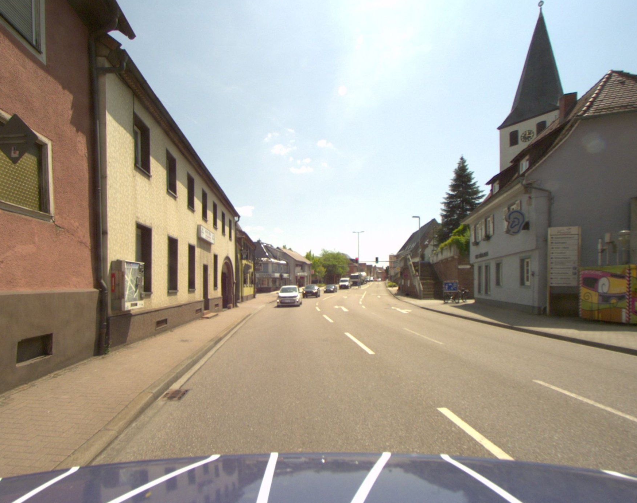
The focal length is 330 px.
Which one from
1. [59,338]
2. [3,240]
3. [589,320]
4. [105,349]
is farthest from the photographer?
[589,320]

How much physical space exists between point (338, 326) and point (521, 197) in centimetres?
1069

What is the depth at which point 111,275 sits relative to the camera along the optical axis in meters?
6.02

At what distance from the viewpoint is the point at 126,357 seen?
621 centimetres

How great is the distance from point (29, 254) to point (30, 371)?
1664 mm

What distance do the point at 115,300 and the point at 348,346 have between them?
546 centimetres

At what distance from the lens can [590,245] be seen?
1463 cm

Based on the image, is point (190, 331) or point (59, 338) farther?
point (190, 331)

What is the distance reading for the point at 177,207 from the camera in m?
10.5

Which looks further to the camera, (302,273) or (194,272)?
(302,273)

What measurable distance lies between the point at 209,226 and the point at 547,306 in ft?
47.7

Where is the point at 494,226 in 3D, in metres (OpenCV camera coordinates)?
(9.47, -1.22, 20.10)

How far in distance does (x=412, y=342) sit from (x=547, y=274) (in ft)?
29.5

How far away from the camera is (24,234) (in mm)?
4188

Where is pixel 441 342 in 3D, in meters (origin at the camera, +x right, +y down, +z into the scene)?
(3.15, 2.44, 9.12)

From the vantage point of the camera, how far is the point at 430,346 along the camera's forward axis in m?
8.44

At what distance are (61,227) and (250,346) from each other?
17.0 ft

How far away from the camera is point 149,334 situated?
7.77 metres

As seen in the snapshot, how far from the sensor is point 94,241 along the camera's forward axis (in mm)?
5727

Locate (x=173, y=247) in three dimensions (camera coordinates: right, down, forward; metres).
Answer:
(-4.74, -0.12, 10.17)

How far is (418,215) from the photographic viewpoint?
3480 cm

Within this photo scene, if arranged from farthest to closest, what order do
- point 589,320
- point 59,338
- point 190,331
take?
point 589,320, point 190,331, point 59,338

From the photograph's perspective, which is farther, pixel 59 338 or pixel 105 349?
pixel 105 349
